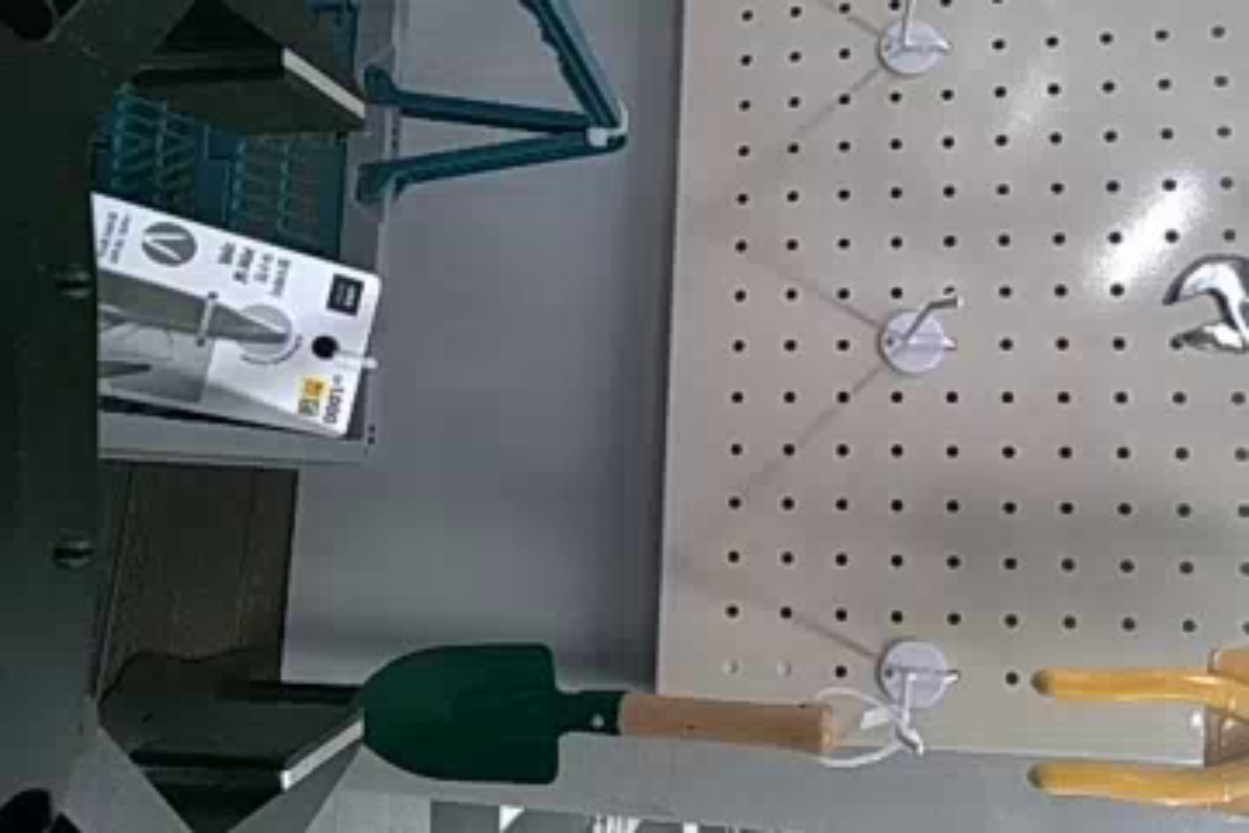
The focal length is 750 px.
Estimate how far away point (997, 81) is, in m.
0.421
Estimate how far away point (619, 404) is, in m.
0.465
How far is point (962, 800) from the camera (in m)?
0.410
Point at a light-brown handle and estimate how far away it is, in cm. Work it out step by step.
Pixel: (747, 723)
Edge pixels: (621, 718), (833, 731)
Size in pixels = √((833 - 621)² + (731 - 718)²) = 212 px
True size ≈ 8.7 cm
Distance from the camera = focal length · true size / size in pixels = 750 · 8.7 / 212 = 30.8 cm
